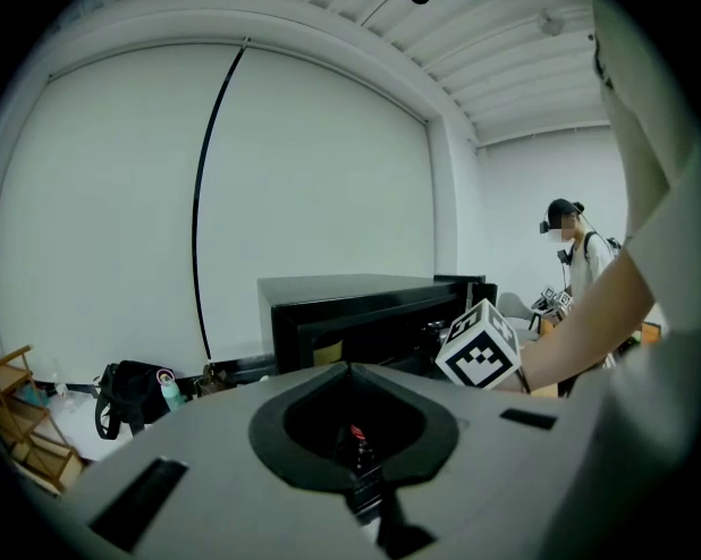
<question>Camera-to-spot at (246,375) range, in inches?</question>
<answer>32.7 inches</answer>
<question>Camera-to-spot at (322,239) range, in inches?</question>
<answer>36.2 inches</answer>
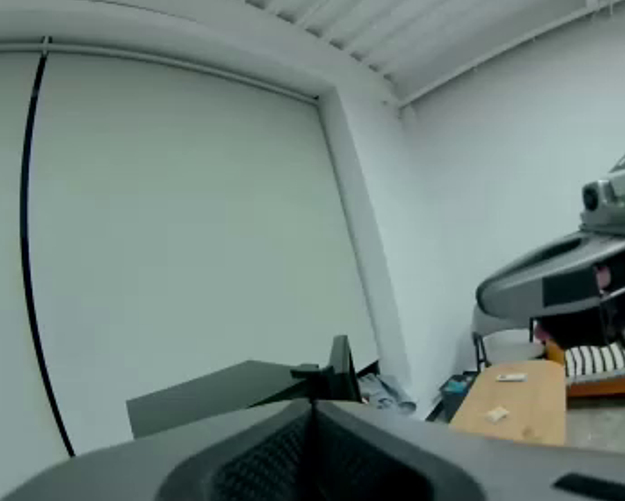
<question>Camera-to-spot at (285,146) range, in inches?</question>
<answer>66.8 inches</answer>
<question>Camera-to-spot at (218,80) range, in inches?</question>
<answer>58.2 inches</answer>
